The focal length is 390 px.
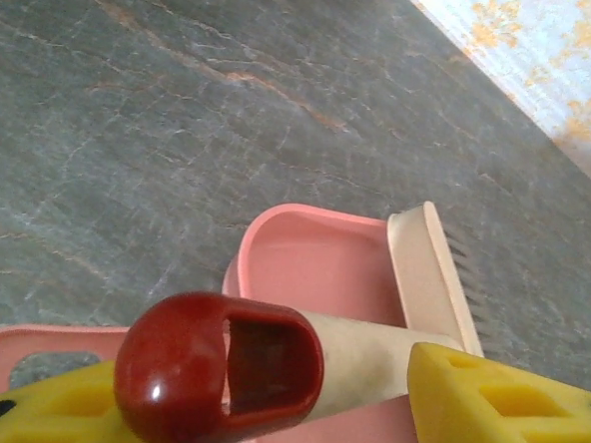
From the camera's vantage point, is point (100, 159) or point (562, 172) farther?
point (562, 172)

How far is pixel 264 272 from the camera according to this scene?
0.191m

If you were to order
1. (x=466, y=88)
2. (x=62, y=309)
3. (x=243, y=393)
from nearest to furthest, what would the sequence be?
1. (x=243, y=393)
2. (x=62, y=309)
3. (x=466, y=88)

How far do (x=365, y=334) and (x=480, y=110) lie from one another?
34.9 cm

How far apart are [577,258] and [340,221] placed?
25.8cm

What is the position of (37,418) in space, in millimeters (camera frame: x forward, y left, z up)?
(61, 40, -31)

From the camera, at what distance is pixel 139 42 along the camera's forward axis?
224 mm

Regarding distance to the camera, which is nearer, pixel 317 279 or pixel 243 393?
pixel 243 393

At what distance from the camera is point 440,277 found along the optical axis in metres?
0.182

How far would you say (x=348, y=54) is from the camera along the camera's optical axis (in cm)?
31.5

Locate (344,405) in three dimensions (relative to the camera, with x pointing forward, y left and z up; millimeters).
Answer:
(85, -11, -40)

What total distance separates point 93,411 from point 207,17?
0.843 ft

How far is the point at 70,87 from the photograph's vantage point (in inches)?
7.54

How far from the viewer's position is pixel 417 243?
19.4 centimetres

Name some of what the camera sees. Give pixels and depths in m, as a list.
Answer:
- brush handle [377,352]: 0.098 m
- pan [317,267]: 0.206 m

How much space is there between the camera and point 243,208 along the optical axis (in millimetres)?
205

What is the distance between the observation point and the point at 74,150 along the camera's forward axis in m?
0.179

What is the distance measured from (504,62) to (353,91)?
0.737 feet
